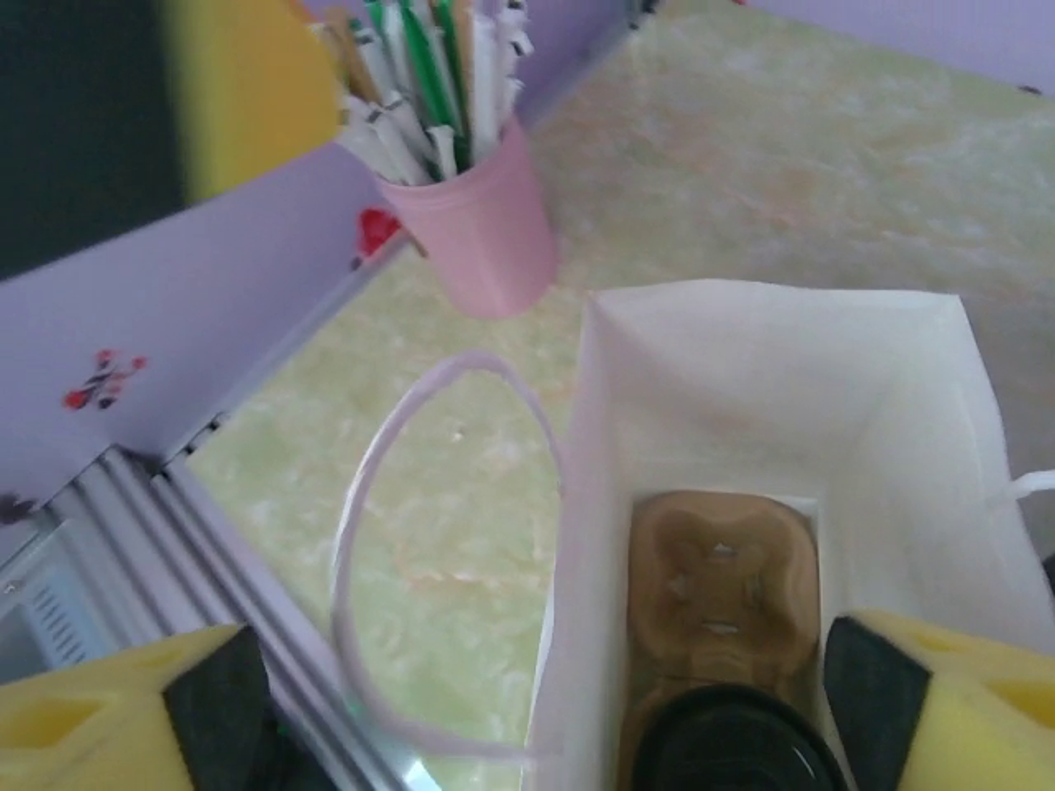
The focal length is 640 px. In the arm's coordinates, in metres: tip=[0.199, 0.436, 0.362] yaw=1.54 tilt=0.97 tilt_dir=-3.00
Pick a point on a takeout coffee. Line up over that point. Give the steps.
Takeout coffee: pixel (744, 762)
Where the gripper would land: (669, 719)
Offset right in the picture: about 0.029 m
Offset up in the picture: about -0.017 m
Picture right, in the arm's axes = (cos(yaw), sin(yaw)) = (cos(1.54), sin(1.54)) = (0.031, 1.000)
Picture up, in the arm's axes = (-sin(yaw), cos(yaw)) = (-1.000, 0.031)
Move = offset right * picture right + offset up * picture up = 0.029 * (0.031, 1.000) + (-0.017) * (-1.000, 0.031) = (0.018, 0.028) m
Target = tip + move = (0.199, 0.436) + (0.018, 0.028) = (0.217, 0.464) m
Distance to move = sqrt(0.018^2 + 0.028^2) = 0.033 m
Lined up before moving (within 0.02 m)? 0.033 >= 0.02, so no
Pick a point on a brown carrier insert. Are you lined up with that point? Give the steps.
Brown carrier insert: pixel (726, 575)
Where the gripper would land: (669, 719)
Offset right in the picture: about 0.036 m
Offset up in the picture: about 0.085 m
Picture right, in the arm's axes = (cos(yaw), sin(yaw)) = (cos(1.54), sin(1.54)) = (0.031, 1.000)
Picture up, in the arm's axes = (-sin(yaw), cos(yaw)) = (-1.000, 0.031)
Move = offset right * picture right + offset up * picture up = 0.036 * (0.031, 1.000) + 0.085 * (-1.000, 0.031) = (-0.084, 0.039) m
Target = tip + move = (0.199, 0.436) + (-0.084, 0.039) = (0.115, 0.475) m
Distance to move = sqrt((-0.084)^2 + 0.039^2) = 0.093 m
Lined up (within 0.02 m)? 0.093 >= 0.02, so no
